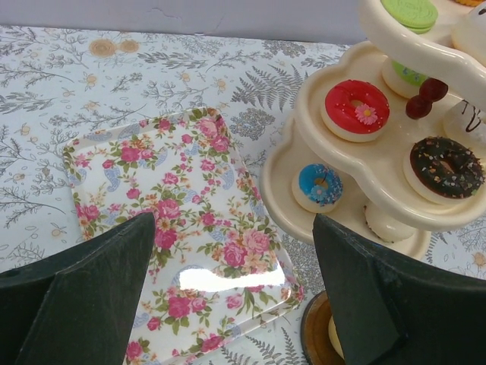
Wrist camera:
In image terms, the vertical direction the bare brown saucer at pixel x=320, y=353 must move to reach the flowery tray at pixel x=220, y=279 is up.
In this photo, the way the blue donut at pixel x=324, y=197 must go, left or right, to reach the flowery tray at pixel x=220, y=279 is left.
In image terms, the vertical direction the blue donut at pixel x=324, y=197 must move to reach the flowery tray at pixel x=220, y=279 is down.
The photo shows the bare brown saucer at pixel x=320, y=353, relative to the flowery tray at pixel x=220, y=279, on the right.
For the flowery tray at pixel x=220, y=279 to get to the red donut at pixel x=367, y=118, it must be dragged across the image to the right.
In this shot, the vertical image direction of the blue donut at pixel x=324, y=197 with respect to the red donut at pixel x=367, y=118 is down.
